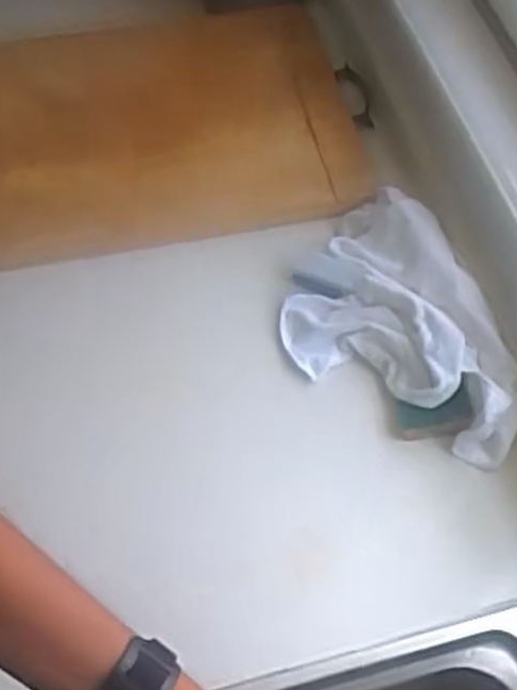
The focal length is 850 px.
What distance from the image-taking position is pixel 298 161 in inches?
41.88

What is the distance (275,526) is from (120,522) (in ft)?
0.57

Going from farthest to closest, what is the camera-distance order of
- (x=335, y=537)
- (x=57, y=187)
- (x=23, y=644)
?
(x=57, y=187)
(x=335, y=537)
(x=23, y=644)

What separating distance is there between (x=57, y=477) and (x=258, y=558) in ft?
0.80

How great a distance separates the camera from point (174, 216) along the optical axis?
102.5cm

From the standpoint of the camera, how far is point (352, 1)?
112.2cm

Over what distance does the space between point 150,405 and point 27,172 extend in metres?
0.33

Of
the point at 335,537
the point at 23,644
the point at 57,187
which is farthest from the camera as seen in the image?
the point at 57,187

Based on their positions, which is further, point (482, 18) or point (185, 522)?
point (482, 18)

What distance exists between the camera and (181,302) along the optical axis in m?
0.98

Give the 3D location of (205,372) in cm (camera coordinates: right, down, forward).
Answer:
(-6.1, 3.2, 96.5)

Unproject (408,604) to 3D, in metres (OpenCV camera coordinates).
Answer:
(0.149, 0.258, 0.844)

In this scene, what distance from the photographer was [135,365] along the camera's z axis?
38.44 inches

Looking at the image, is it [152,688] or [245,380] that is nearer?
[152,688]

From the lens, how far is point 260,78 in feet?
3.70

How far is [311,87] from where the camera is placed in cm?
109.2

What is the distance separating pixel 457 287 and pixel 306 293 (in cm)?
16.8

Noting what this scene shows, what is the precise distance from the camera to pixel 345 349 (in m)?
0.92

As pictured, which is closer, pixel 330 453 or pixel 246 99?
pixel 330 453

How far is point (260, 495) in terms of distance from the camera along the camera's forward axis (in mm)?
924

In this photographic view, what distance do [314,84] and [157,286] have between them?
0.35 metres

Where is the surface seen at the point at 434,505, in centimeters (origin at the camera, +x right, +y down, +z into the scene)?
(17.9, 16.3, 86.1)

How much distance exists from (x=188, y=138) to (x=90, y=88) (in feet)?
0.54
